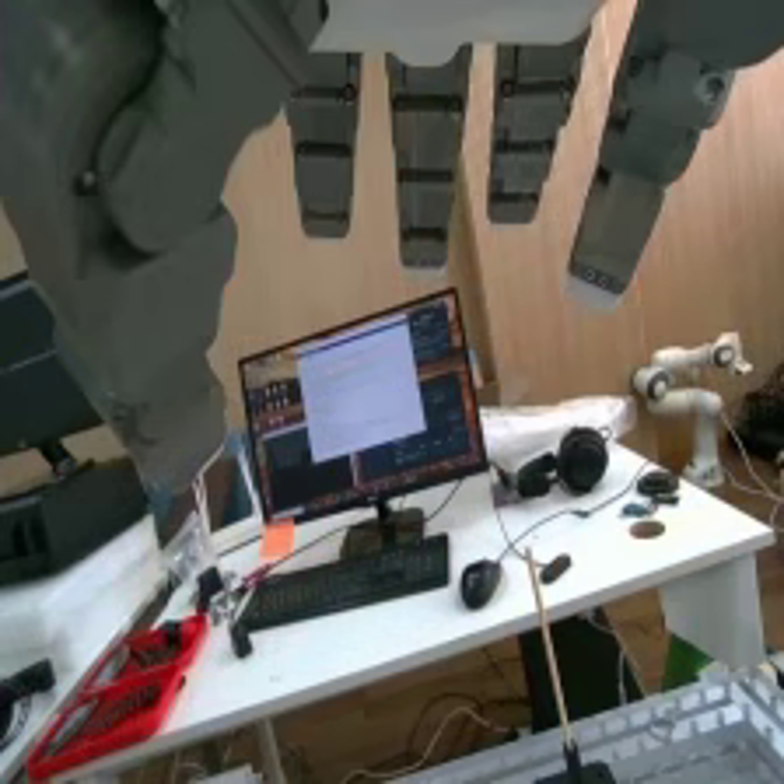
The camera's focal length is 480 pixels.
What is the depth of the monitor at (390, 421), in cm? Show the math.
Physical size ≈ 53.2 cm
Edge pixels: (252, 447), (475, 406)
Size in pixels = √((475 - 252)² + (447 - 406)²) = 227 px
Depth = focal length × physical size / size in pixels = 480 × 53.2 / 227 = 112.5 cm
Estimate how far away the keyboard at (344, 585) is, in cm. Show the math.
Physical size ≈ 41.7 cm
Edge pixels: (246, 611), (446, 559)
Size in pixels = √((446 - 246)² + (611 - 559)²) = 207 px
Depth = focal length × physical size / size in pixels = 480 × 41.7 / 207 = 96.7 cm
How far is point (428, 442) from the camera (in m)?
1.087
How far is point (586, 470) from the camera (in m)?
1.027
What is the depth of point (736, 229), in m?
2.651
